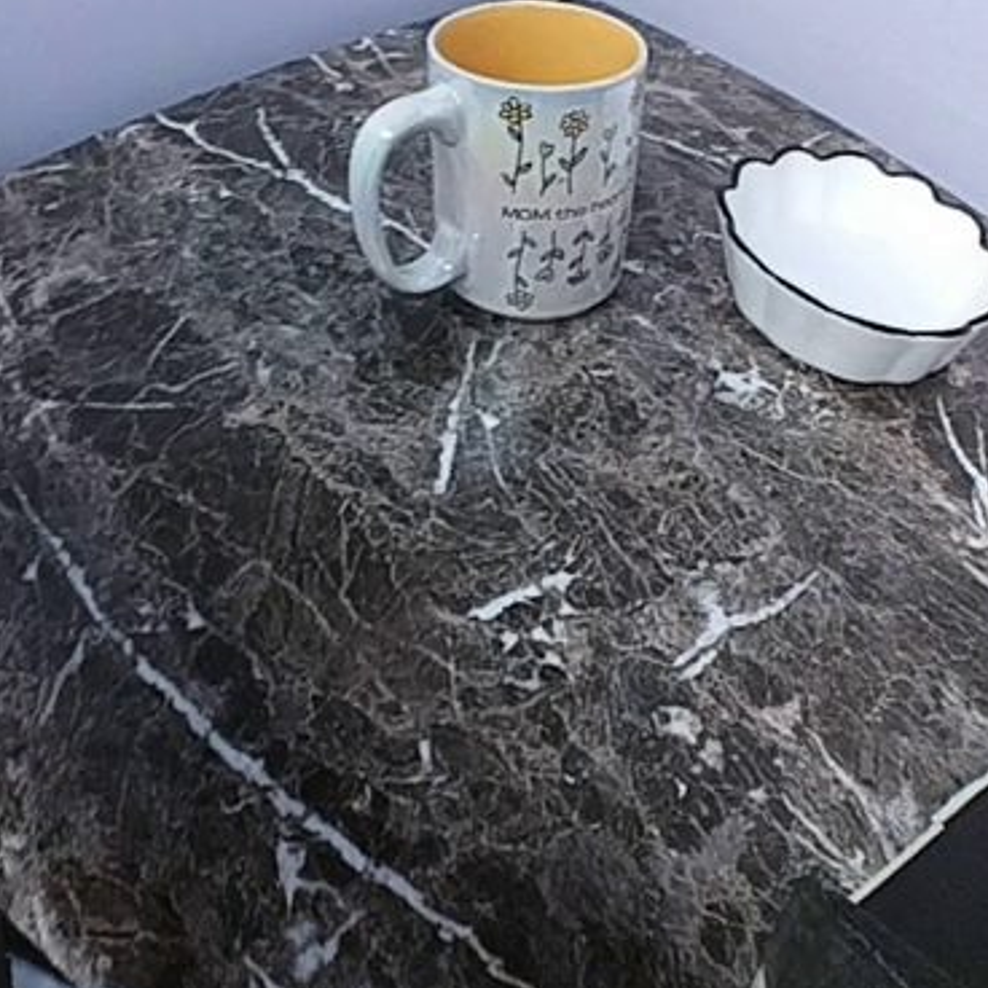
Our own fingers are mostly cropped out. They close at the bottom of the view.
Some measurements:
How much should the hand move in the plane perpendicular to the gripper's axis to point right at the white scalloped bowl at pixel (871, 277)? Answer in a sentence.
Aligning the claw with the white scalloped bowl in the gripper frame takes 231 millimetres right and 11 millimetres up.

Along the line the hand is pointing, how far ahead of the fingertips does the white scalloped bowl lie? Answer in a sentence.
Moving straight along its axis, the tool tip reaches the level of the white scalloped bowl after 340 millimetres.

